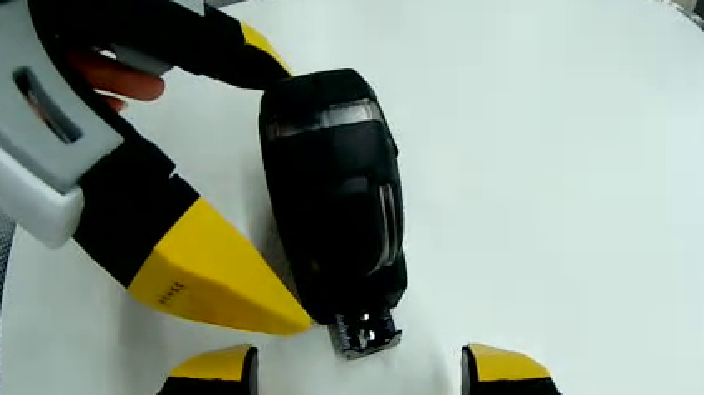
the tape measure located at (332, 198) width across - 0.04 m
